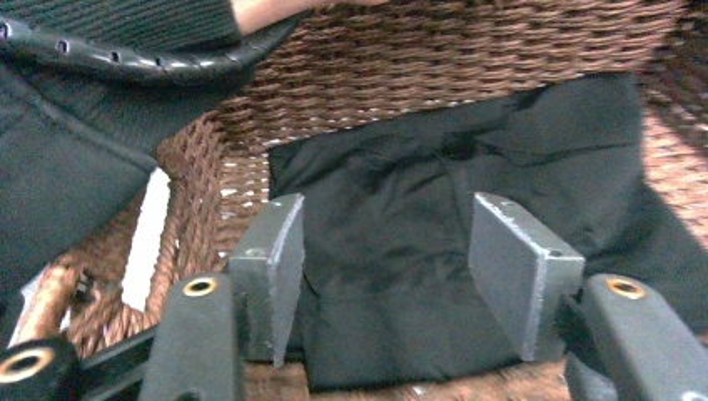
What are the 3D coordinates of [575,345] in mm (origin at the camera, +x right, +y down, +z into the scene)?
(41, 27, 67)

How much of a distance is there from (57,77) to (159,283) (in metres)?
0.10

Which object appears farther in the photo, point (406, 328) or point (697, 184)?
point (697, 184)

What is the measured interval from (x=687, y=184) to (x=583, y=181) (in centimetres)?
6.5

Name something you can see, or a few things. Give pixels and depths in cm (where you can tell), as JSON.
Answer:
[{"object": "black cloth", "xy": [466, 218]}, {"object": "brown wicker basket", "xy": [466, 42], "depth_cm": 25.8}, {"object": "black cable", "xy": [142, 59]}]

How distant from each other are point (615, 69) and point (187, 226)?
34.3cm

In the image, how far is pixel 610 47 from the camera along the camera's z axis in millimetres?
278

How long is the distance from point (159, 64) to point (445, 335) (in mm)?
184

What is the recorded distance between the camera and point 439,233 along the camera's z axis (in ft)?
0.78

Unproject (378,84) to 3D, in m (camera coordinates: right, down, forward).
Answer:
(0.019, -0.088, 0.275)

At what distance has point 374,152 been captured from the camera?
28.1cm

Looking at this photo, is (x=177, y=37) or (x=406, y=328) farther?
(x=406, y=328)

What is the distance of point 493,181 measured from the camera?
0.26 meters

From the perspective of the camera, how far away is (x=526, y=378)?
184 mm

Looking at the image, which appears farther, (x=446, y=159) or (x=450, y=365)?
(x=446, y=159)

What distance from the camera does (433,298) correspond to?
0.21 meters

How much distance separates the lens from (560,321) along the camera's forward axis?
0.07m

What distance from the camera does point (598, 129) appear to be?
0.27m
